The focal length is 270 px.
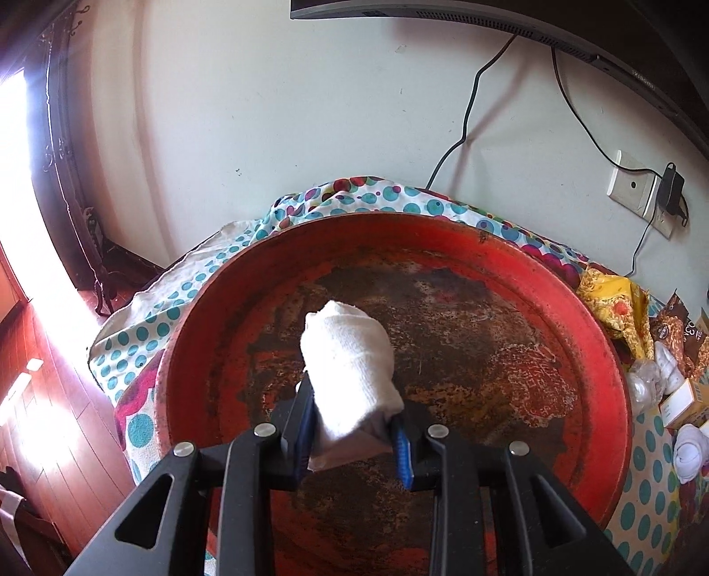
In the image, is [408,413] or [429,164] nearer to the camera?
[408,413]

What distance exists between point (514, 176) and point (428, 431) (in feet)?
1.380

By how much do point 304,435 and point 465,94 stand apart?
45.1cm

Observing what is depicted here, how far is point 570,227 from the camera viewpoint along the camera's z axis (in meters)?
0.325

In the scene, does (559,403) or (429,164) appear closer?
(559,403)

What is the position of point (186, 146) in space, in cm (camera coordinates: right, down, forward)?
(-46.6, -45.0, 57.2)

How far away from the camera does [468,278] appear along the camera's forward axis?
0.839ft

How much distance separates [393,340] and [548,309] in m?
0.166

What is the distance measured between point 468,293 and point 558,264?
0.159m

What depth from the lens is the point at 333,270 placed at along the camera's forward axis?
25.5 centimetres

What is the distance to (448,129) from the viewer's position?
33.6 centimetres

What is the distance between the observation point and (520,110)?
0.856ft

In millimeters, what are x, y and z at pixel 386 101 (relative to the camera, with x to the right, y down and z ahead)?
(58, -328, 345)

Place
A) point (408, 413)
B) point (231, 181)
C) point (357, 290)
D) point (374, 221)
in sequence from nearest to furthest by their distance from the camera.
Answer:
point (408, 413)
point (357, 290)
point (374, 221)
point (231, 181)

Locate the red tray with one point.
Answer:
(591, 354)

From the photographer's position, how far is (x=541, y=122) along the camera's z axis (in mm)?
256

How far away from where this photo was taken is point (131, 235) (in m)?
1.120

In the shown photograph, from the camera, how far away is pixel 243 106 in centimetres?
43.7

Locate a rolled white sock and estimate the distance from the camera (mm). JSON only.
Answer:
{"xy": [349, 354], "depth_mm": 103}
